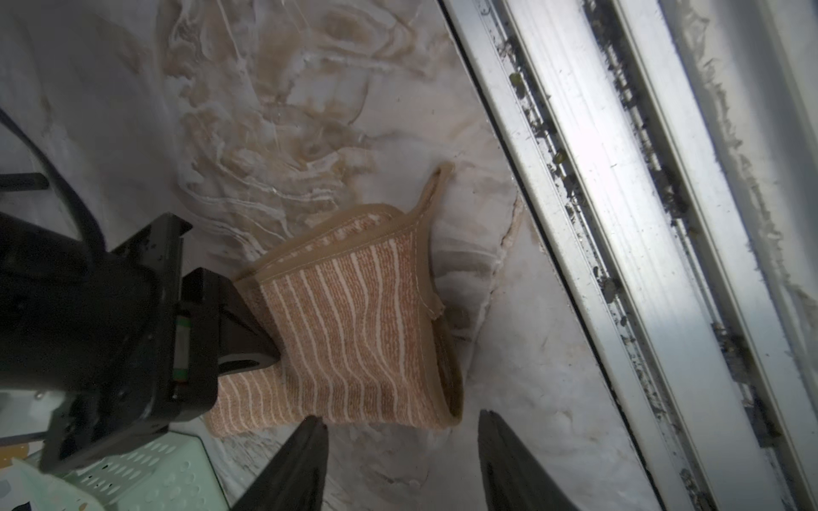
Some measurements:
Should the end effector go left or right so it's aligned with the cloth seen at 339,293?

The answer is left.

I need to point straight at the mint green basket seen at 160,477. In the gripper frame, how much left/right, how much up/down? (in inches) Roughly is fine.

The gripper should go 9 in to the left and 8 in down.

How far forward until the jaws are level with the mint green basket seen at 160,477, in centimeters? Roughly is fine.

I'd say 9 cm.

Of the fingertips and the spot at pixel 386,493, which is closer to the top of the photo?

The fingertips are closer to the top edge than the spot at pixel 386,493.

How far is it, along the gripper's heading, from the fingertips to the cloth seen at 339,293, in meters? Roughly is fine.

The cloth seen at 339,293: 0.08 m.

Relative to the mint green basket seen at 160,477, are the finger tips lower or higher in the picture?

The finger tips are higher in the picture.

